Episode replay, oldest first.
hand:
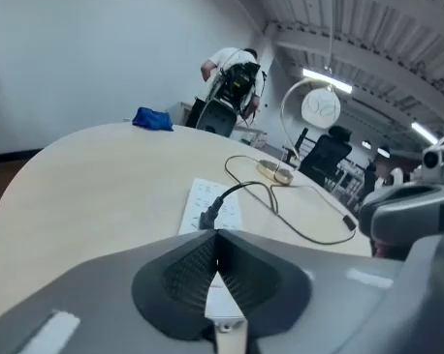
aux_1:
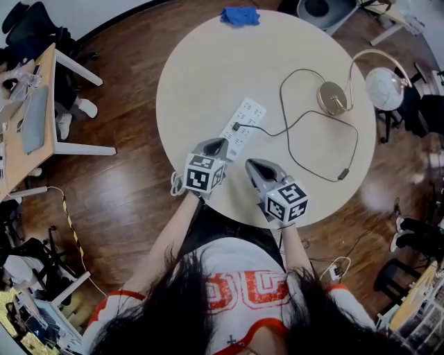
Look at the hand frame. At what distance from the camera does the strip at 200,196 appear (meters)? 0.23 meters.
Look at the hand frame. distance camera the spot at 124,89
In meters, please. 1.15 meters.
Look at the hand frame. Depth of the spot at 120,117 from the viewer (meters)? 1.29 meters.
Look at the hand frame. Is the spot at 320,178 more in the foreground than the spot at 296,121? Yes.
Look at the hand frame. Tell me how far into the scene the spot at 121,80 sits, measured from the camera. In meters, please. 1.07 meters.
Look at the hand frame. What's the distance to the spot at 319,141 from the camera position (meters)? 1.52 meters.
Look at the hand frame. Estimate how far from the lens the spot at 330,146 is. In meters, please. 1.41 meters.
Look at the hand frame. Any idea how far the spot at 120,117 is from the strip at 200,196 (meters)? 1.62 meters.
